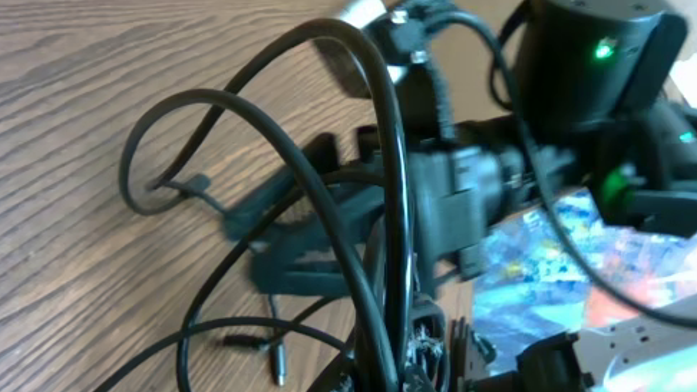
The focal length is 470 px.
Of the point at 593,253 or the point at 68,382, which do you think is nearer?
the point at 68,382

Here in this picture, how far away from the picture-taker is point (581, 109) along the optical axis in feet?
0.760

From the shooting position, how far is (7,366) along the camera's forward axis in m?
0.209

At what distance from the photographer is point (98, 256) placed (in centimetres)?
26.7

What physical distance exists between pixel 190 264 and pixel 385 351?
26.3cm

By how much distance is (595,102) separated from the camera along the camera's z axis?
0.229 meters

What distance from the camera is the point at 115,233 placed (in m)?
0.282

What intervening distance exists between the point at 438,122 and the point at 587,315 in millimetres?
1038

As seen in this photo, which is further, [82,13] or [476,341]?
[476,341]

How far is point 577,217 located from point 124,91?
36.22 inches

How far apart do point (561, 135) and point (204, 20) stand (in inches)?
14.15

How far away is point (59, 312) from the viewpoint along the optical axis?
0.237m

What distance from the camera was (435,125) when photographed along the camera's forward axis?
0.219 metres

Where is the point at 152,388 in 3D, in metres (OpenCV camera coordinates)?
(-0.106, 0.105, 0.257)

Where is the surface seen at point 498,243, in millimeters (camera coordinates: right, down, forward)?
(352, 111, 1065)

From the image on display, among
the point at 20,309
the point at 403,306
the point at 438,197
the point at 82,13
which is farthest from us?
the point at 82,13

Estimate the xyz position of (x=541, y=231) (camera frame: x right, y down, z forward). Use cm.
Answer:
(43.8, 8.1, 102.1)

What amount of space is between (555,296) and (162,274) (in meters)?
0.999

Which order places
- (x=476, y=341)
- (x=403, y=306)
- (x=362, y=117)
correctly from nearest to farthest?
(x=403, y=306)
(x=476, y=341)
(x=362, y=117)

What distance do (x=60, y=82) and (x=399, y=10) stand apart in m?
0.217

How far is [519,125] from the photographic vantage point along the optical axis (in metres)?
0.247

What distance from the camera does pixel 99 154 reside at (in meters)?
0.298

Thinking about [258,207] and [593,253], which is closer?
[258,207]
